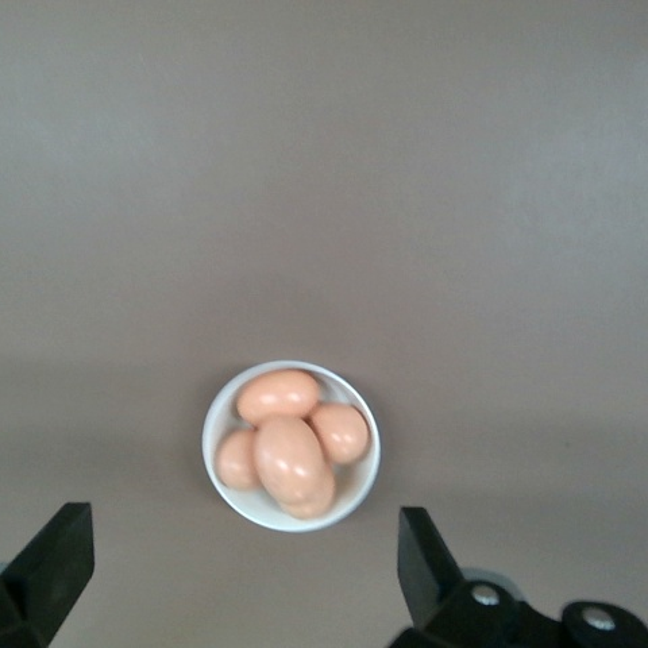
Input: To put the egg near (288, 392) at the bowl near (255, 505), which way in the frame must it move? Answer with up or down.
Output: Down.
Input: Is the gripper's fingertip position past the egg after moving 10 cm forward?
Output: No.
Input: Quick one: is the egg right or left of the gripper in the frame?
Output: Right.
